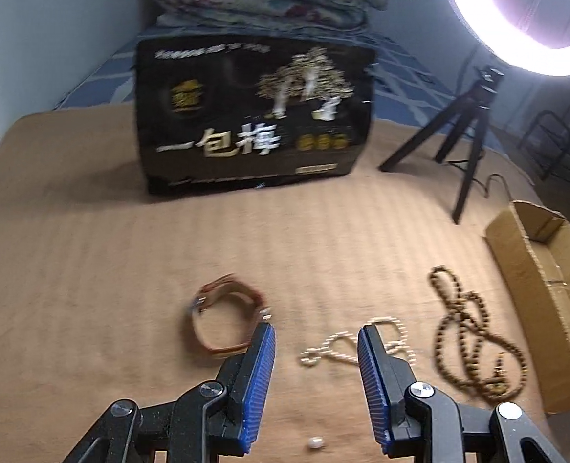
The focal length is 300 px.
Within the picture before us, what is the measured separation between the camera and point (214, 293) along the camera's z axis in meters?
0.22

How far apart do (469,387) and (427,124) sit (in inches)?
11.89

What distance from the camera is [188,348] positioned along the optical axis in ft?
0.65

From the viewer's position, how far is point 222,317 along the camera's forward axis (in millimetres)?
219

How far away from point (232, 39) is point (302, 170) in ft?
0.51

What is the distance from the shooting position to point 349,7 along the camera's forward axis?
0.77 meters

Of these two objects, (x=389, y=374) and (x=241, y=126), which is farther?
(x=241, y=126)

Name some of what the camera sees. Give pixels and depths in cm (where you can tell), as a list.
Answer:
- tan blanket (68, 290): 20.4 cm
- white pearl necklace (353, 348)

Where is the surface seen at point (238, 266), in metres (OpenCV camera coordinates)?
(-0.039, 0.029, 0.250)

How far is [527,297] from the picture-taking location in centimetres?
24.3

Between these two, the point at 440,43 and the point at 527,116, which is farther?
the point at 527,116

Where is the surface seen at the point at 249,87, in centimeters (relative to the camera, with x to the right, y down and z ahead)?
(-3.4, -12.9, 24.7)

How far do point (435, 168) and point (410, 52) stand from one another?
53.53 inches

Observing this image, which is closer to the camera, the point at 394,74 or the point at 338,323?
the point at 338,323

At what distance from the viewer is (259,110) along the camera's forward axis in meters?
0.26

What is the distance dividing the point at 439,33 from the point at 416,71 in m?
0.76

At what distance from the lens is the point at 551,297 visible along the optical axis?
8.05 inches

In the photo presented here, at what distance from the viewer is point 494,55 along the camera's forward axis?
22.3cm
